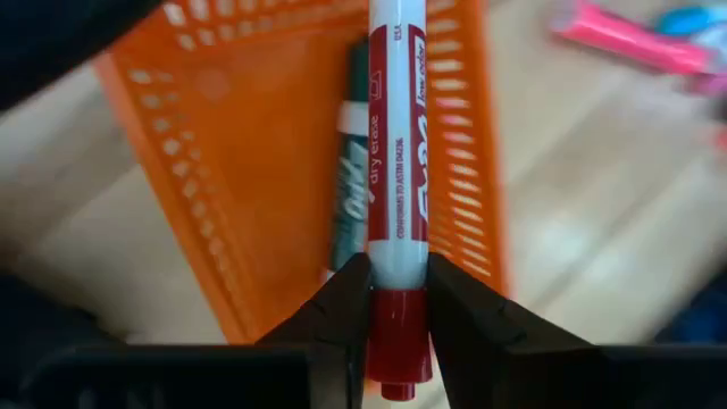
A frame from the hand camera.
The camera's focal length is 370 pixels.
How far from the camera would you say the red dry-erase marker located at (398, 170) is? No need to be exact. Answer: around 9 cm
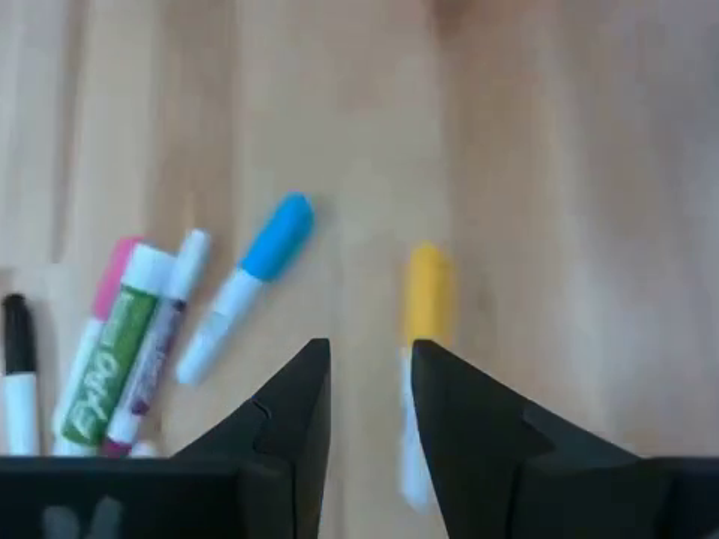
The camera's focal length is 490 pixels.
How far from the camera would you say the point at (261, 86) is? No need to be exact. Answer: around 22 cm
